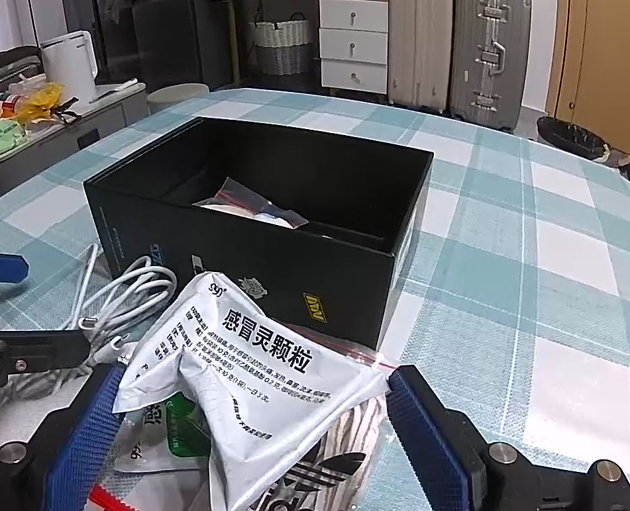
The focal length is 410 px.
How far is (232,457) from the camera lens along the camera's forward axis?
0.088m

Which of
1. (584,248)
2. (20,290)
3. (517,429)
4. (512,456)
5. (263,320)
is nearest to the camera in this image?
(512,456)

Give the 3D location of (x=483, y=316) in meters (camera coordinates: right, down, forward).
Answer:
(0.104, 0.036, 0.233)

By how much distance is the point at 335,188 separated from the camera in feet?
0.918

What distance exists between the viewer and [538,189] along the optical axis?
1.241 feet

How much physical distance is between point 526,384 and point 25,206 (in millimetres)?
441

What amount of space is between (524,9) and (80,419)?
191.2cm

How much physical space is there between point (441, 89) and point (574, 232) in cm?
164.0

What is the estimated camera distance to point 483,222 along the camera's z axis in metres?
0.319

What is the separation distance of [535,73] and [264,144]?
223.1 cm

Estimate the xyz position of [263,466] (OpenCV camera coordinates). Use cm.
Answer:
(-1.1, 5.1, 8.9)

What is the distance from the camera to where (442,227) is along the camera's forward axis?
1.014 ft

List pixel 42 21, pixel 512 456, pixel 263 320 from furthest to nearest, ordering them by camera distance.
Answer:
pixel 42 21 > pixel 263 320 > pixel 512 456

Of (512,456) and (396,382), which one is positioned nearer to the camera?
(512,456)

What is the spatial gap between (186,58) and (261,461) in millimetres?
2470

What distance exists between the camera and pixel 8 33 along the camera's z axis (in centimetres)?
233.2

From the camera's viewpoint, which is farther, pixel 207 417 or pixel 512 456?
pixel 207 417

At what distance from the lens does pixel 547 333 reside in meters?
0.221

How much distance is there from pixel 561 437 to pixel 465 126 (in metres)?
0.450

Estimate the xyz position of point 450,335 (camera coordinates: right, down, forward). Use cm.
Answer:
(7.9, 4.5, 22.1)

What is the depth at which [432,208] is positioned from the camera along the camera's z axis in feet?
1.090

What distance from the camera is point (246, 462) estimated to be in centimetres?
8.8

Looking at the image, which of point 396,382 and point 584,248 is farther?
point 584,248
